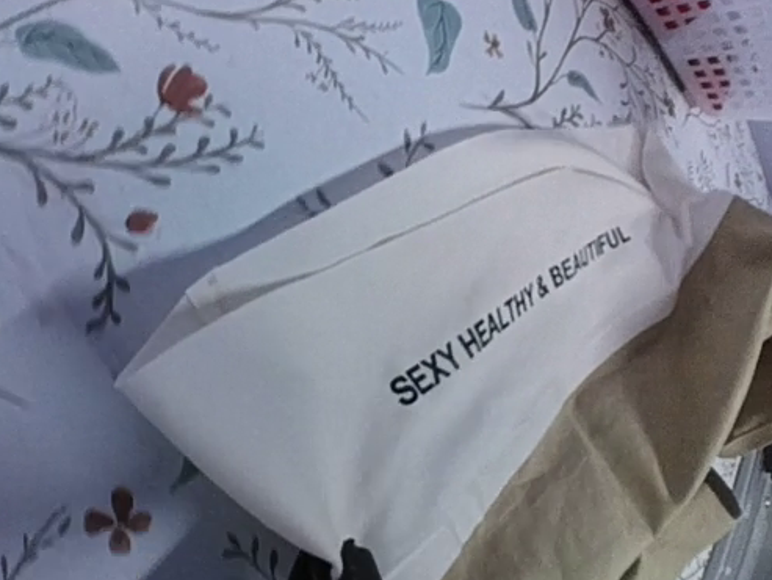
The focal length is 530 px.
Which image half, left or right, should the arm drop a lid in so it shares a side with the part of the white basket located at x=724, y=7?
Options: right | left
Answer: right
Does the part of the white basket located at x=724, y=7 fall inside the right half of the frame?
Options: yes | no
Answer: yes
